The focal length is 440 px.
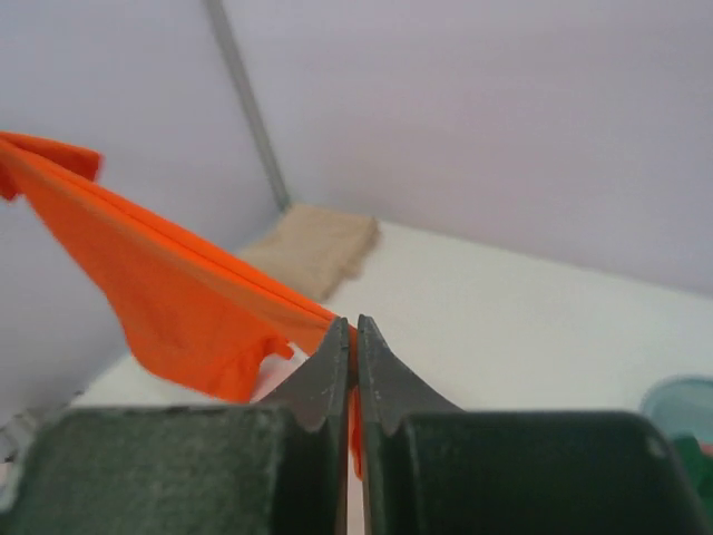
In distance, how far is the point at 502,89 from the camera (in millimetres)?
690

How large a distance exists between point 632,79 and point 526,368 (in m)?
0.43

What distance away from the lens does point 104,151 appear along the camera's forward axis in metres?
0.81

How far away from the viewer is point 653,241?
0.72m

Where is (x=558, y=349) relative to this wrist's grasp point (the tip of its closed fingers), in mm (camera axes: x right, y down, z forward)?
(313, 110, 533)

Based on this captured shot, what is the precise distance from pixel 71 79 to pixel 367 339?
0.86 meters

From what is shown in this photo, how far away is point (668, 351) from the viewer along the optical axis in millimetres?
657

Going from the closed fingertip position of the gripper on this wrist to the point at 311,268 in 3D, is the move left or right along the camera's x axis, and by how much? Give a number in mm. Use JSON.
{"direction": "left", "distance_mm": 97}

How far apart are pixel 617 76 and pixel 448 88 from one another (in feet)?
0.82

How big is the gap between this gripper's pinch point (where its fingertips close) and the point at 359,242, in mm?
782

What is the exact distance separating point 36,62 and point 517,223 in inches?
34.13

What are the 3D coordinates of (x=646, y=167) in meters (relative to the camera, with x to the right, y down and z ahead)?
(0.429, -0.150, 0.651)

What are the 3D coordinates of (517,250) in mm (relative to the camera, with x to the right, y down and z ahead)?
(320, -36, 888)

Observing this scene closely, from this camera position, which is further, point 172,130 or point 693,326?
point 172,130

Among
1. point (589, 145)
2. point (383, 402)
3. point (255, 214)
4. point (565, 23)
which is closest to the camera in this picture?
point (383, 402)

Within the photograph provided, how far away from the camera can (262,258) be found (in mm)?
926

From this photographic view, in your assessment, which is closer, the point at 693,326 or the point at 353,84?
the point at 693,326

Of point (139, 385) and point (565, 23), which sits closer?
point (565, 23)

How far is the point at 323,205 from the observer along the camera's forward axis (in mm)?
1128

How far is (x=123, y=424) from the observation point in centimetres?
3.4

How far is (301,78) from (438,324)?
0.57 meters

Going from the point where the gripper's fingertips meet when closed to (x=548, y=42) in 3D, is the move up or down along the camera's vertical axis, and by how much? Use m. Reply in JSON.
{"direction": "up", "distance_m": 0.333}

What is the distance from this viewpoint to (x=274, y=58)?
894 mm

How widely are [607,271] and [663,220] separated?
141 millimetres

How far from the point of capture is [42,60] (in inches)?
27.32

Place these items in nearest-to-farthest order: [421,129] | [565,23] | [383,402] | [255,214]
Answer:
[383,402], [565,23], [421,129], [255,214]

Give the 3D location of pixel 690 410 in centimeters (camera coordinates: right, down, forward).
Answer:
(44.2, 19.2, 58.0)
